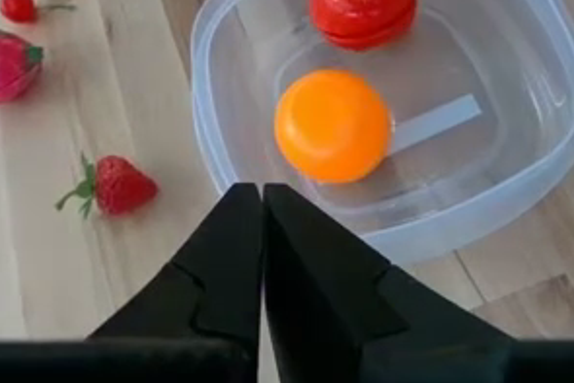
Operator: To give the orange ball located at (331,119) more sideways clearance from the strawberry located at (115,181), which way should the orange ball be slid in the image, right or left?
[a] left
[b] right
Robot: [b] right
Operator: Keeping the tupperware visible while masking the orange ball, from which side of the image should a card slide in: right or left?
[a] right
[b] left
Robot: [b] left
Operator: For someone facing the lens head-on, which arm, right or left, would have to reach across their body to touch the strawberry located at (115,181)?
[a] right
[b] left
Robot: [b] left
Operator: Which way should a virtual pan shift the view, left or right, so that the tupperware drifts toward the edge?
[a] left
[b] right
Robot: [a] left
